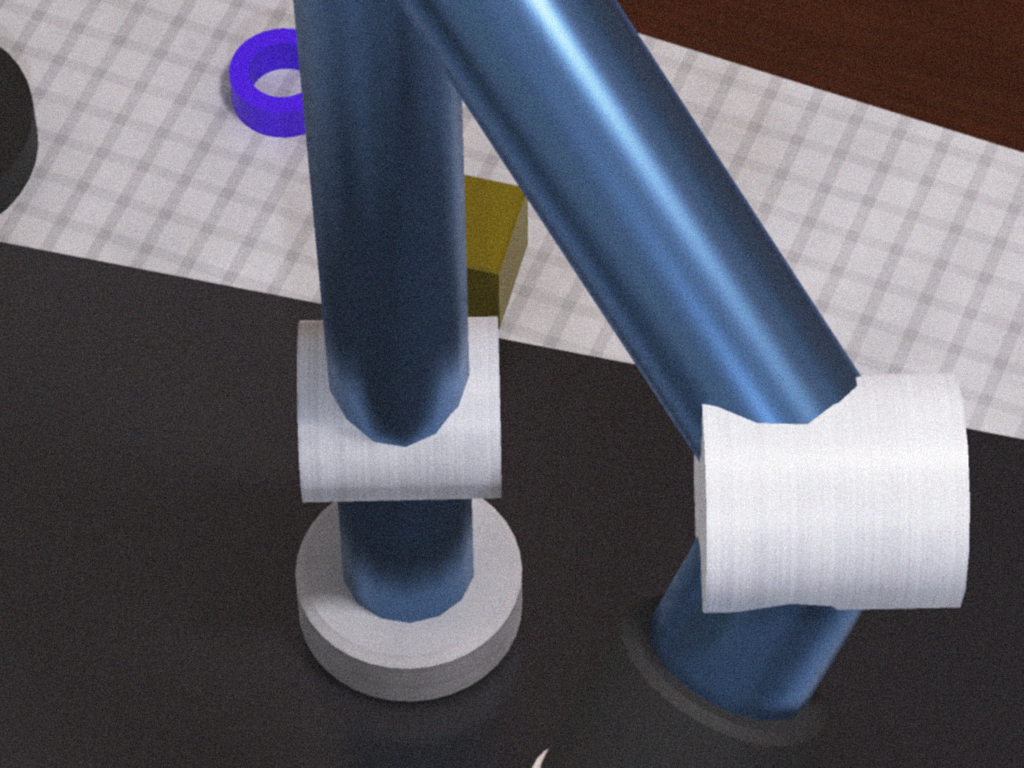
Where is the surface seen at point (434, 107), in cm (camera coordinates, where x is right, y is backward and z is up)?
(-2.6, -140.6, 9.3)

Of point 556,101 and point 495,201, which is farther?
point 495,201

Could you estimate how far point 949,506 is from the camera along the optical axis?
4.088ft

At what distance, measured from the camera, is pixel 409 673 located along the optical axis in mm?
1729

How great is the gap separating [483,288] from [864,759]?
27.5cm

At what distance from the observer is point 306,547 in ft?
5.760

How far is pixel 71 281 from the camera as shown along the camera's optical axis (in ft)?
6.159

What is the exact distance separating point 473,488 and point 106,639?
21.8 centimetres

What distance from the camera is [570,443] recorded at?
1.826 metres

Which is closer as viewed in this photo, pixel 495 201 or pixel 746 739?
pixel 746 739

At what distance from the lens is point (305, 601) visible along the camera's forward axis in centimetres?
174.2

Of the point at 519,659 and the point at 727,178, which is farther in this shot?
the point at 519,659

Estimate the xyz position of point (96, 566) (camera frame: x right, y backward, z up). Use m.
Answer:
(-0.179, -1.791, -0.079)

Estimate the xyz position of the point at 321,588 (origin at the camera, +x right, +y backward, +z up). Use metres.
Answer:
(-0.080, -1.743, -0.086)

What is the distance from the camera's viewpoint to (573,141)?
4.098ft

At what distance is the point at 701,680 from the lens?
1.288m

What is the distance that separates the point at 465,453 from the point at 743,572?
37.8cm

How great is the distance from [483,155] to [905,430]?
2.264ft

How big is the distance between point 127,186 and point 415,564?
0.301 m

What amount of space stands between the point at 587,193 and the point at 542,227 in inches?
25.30

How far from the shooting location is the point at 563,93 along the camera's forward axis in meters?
1.248
